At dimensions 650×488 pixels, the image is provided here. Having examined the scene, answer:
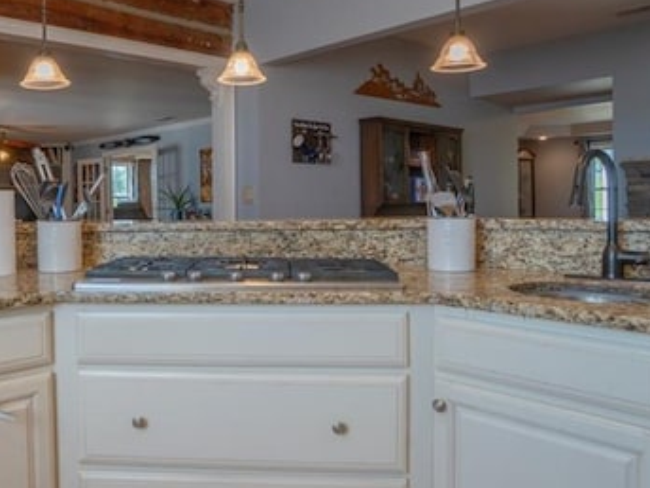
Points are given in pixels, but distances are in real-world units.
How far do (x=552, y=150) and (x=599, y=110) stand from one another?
219cm

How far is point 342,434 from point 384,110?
3.87 metres

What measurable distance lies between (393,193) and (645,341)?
3746 millimetres

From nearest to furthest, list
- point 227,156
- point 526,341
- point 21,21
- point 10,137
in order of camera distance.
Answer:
point 526,341
point 21,21
point 227,156
point 10,137

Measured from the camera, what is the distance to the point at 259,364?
5.18ft

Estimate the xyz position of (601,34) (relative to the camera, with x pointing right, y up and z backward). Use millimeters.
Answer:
(2287, 1771, -5240)

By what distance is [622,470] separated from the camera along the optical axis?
1.37m

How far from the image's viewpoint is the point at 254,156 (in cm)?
395

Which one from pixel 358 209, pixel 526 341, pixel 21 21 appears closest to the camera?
pixel 526 341

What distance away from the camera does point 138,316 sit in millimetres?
1544

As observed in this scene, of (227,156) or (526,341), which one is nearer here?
(526,341)

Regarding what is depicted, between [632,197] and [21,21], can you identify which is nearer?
[21,21]

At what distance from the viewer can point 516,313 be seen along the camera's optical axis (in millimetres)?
1438

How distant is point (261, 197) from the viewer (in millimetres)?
3986

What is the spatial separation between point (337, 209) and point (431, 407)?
10.0 ft

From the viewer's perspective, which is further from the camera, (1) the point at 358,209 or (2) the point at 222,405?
(1) the point at 358,209

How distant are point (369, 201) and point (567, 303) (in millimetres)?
3361

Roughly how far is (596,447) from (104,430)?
3.85ft

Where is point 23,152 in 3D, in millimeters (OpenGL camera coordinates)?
(-5560, 1676, -10131)

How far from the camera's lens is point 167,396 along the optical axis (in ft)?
5.15

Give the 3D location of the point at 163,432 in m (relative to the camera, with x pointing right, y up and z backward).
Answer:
(-0.44, -0.50, -1.58)

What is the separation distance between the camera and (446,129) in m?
5.57

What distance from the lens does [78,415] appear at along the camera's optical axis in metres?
1.56
